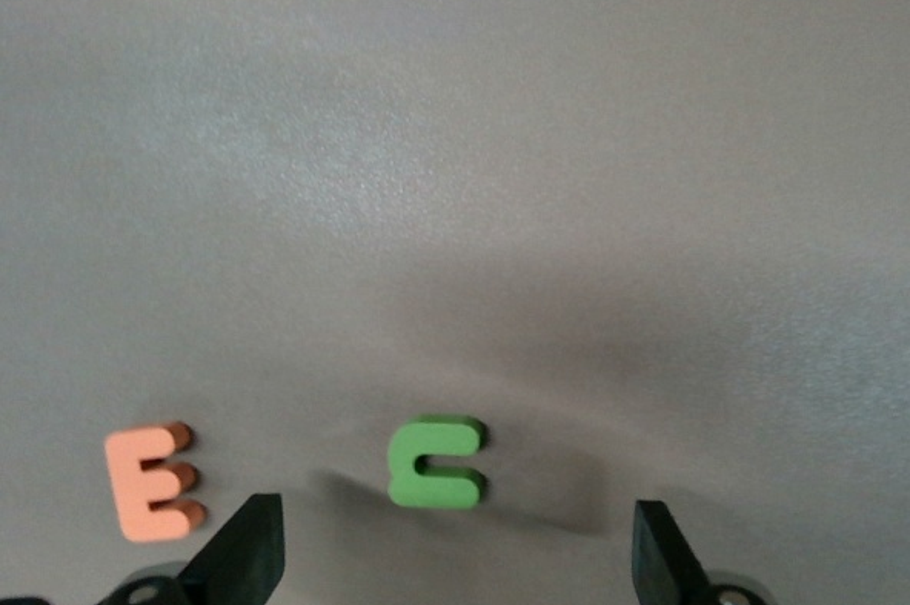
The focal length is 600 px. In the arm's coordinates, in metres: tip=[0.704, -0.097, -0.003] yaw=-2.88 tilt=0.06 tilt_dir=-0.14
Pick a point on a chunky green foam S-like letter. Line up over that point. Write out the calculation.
Chunky green foam S-like letter: at (418, 484)
Spot straight below the gripper: (459, 528)
Offset right in the picture ≈ -0.009 m
Offset up in the picture ≈ 0.015 m
Picture right, in the arm's axes = (cos(yaw), sin(yaw)) = (cos(-2.88), sin(-2.88)) = (-0.966, -0.259)
Picture up, in the arm's axes = (-sin(yaw), cos(yaw)) = (0.259, -0.966)
Move = offset right · picture right + offset up · picture up = -0.009 · (-0.966, -0.259) + 0.015 · (0.259, -0.966) = (0.013, -0.012) m
Goal = tip + move = (0.704, -0.097) + (0.013, -0.012) = (0.717, -0.109) m
Distance to move = √(0.013² + (-0.012)²) = 0.018 m
Lined up before the move (within 0.02 m)? 0.018 < 0.02, so yes
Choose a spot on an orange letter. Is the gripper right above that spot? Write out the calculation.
Orange letter: at (145, 481)
Spot straight below the gripper: (459, 528)
Offset right in the picture ≈ -0.086 m
Offset up in the picture ≈ 0.016 m
Picture right, in the arm's axes = (cos(yaw), sin(yaw)) = (cos(-2.88), sin(-2.88)) = (-0.966, -0.259)
Picture up, in the arm's axes = (-sin(yaw), cos(yaw)) = (0.259, -0.966)
Move = offset right · picture right + offset up · picture up = -0.086 · (-0.966, -0.259) + 0.016 · (0.259, -0.966) = (0.087, 0.007) m
Goal = tip + move = (0.704, -0.097) + (0.087, 0.007) = (0.791, -0.090) m
Distance to move = √(0.087² + 0.007²) = 0.087 m
Lined up (within 0.02 m)? 0.087 ≥ 0.02, so no
